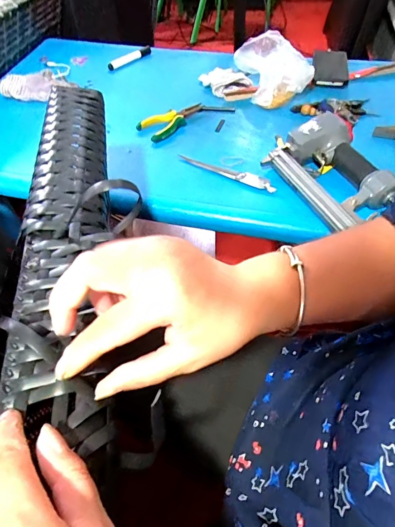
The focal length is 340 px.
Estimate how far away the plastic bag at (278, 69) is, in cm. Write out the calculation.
Edges: (250, 38), (290, 99)
Actual span across the view ≈ 16.1 cm
Apparent span = sqrt((290 - 250)^2 + (99 - 38)^2) = 73 px
Depth = focal length * actual span / apparent span = 340 * 16.1 / 73 = 75.0 cm
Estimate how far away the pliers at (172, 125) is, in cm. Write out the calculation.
Edges: (137, 130), (201, 105)
Actual span across the view ≈ 14.4 cm
Apparent span = sqrt((201 - 137)^2 + (130 - 105)^2) = 69 px
Depth = focal length * actual span / apparent span = 340 * 14.4 / 69 = 71.0 cm
